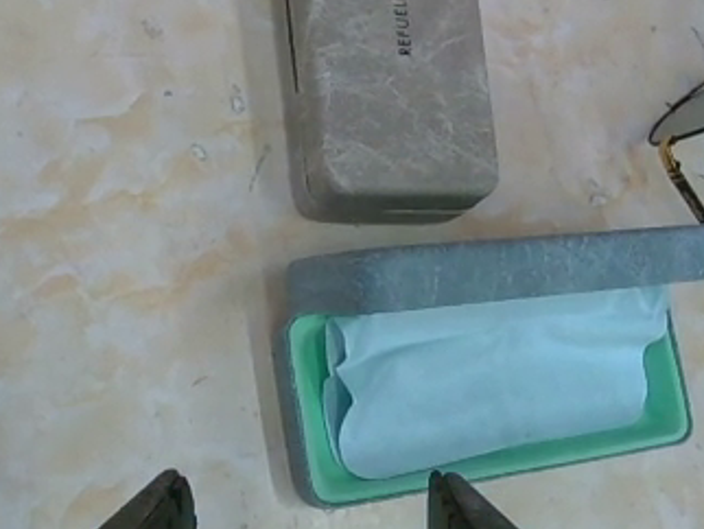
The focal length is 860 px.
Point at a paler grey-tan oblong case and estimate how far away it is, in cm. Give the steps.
Position in the image: (390, 121)
Opposite edges: (288, 46), (480, 31)
Size in the image = sqrt((480 - 288)^2 + (46 - 31)^2) = 193 px
Actual size ≈ 6.9 cm
Depth = focal length * actual size / size in the image = 860 * 6.9 / 193 = 30.7 cm
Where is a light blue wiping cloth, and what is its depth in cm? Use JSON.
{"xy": [433, 385], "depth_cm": 30.8}
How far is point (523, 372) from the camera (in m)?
0.322
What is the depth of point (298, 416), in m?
0.281
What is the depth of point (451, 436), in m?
0.311
